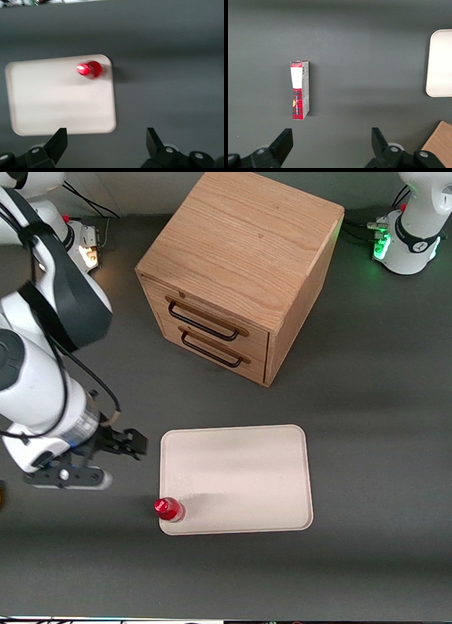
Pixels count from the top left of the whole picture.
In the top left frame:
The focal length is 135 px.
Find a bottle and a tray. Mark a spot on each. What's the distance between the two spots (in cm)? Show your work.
Bottle: at (90, 69), depth ≈ 32.6 cm
Tray: at (52, 102), depth ≈ 47.9 cm
Offset in the image plane ≈ 18.9 cm
Depth offset = 47.9 - 32.6 = 15.3 cm
Distance = sqrt(offset in the image plane^2 + depth offset^2) = sqrt(18.9^2 + 15.3^2) = 24.3 cm
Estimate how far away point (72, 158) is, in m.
0.489
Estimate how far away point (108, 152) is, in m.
0.481
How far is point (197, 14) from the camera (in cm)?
43.6
